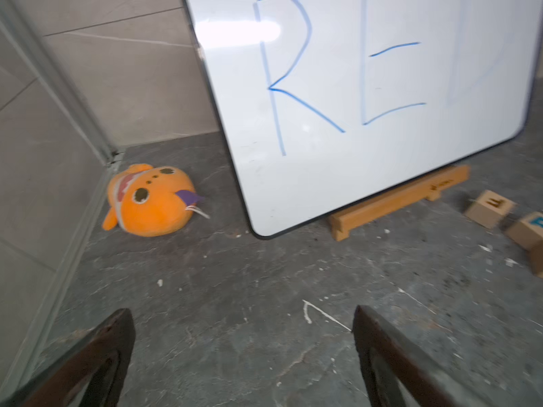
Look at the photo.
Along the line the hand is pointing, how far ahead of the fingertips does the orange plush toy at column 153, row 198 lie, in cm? 21.6
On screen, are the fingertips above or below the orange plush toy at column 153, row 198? below
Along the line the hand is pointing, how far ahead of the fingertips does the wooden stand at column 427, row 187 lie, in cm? 20.6
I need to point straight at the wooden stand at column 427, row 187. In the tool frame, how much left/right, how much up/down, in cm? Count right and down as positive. [24.1, 3.8]
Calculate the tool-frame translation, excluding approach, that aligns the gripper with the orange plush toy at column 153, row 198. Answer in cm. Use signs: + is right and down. [-12.2, 5.8]
